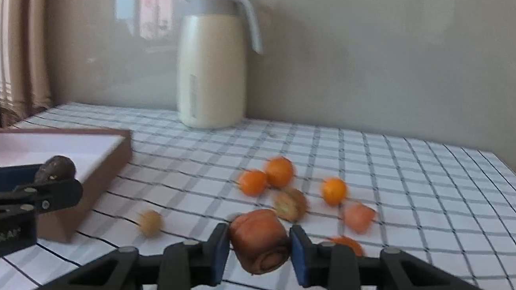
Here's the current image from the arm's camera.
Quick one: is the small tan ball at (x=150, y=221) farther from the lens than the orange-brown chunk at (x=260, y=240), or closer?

Farther.

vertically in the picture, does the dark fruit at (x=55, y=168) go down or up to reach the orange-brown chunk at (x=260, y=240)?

Down.

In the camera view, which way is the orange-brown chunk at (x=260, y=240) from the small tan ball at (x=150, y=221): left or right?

Right.

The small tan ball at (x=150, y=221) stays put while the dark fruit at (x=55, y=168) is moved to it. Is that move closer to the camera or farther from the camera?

Farther.

